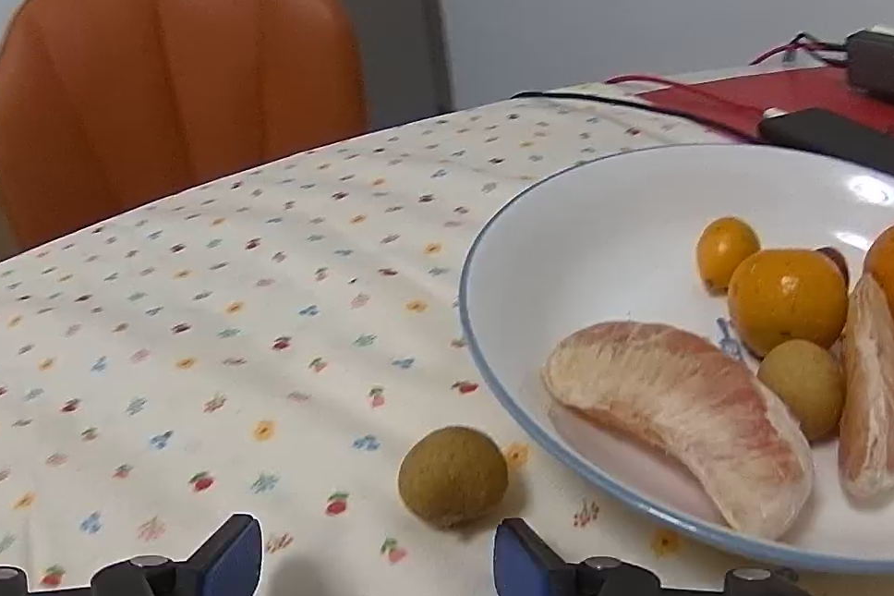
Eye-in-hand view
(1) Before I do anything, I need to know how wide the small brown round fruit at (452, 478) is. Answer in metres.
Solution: 0.029 metres.
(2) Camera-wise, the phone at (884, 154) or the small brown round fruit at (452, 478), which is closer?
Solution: The small brown round fruit.
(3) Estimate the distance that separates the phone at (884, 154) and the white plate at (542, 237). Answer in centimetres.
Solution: 25.4 centimetres.
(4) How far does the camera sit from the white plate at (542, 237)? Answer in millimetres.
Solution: 232 millimetres.
